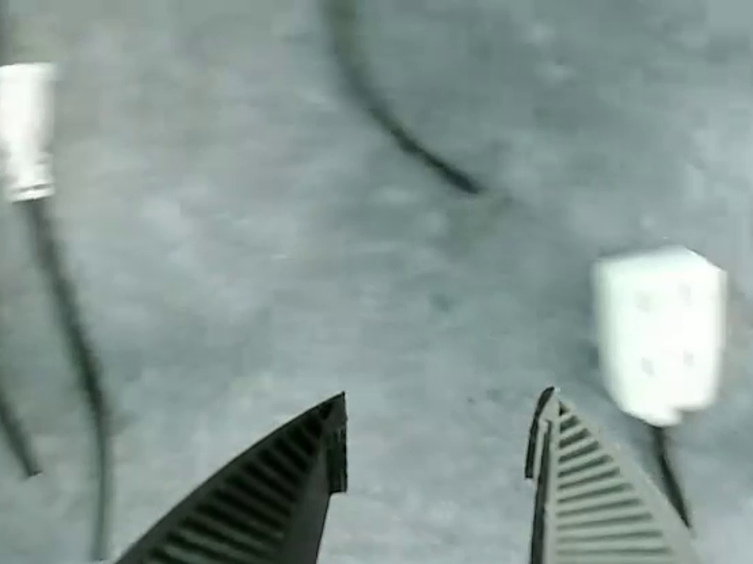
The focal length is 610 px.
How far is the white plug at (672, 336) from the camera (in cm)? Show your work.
Physical size ≈ 3.9 cm
Opposite edges: (598, 342), (724, 332)
Size in pixels = sqrt((724 - 598)^2 + (342 - 332)^2) = 126 px
Distance = focal length * physical size / size in pixels = 610 * 3.9 / 126 = 18.9 cm
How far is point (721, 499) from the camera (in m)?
0.22
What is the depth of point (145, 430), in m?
0.22
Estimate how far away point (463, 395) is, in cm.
21.1
